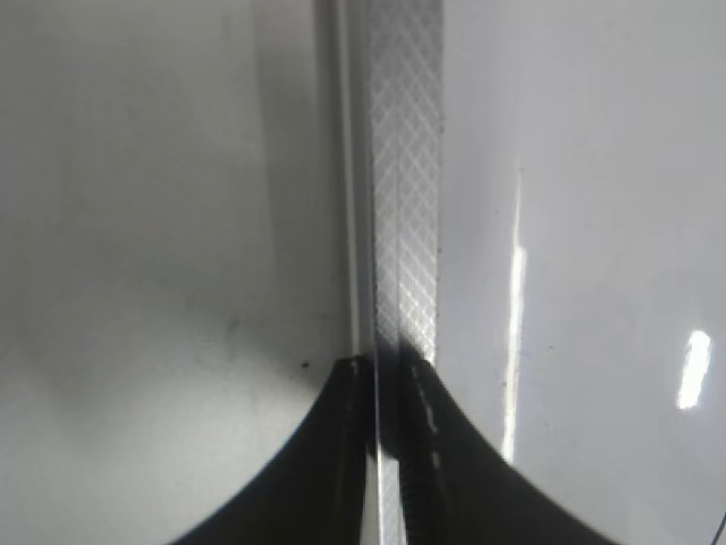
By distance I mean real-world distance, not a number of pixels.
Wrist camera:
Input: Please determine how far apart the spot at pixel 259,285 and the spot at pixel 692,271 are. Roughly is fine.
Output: Around 11 cm, point to point.
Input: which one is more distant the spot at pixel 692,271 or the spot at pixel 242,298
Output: I'd go with the spot at pixel 692,271.
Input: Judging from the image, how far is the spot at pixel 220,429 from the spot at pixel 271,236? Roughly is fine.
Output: Looks like 4 cm.
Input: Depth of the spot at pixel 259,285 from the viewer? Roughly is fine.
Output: Somewhere near 11 cm.
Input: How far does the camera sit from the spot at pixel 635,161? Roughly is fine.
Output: I'd say 13 cm.
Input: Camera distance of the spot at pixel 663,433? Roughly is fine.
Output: 17 cm, roughly.
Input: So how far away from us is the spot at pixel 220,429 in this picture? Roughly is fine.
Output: Looks like 12 cm.
